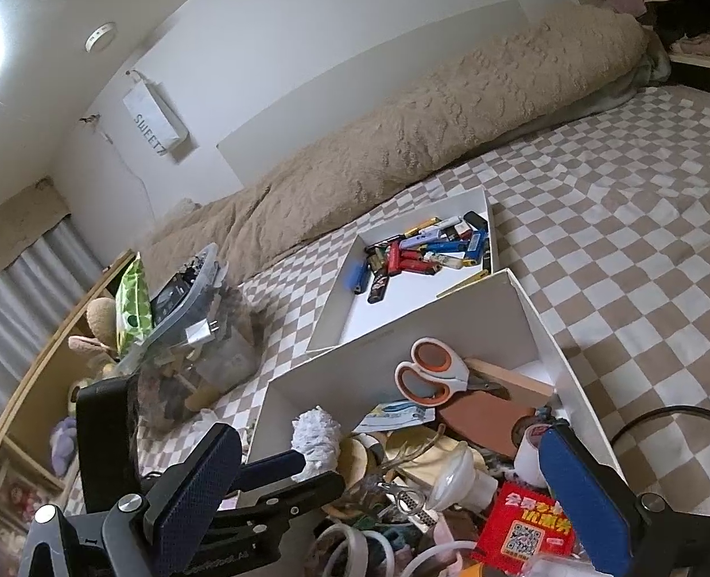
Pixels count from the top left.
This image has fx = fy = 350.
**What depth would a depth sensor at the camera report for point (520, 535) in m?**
0.163

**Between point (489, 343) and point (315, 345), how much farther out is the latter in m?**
0.200

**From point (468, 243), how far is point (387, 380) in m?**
0.293

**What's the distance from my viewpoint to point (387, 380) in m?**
0.344

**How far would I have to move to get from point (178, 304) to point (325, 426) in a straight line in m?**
0.398

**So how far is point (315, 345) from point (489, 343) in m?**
0.272

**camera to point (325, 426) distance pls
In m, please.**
0.307

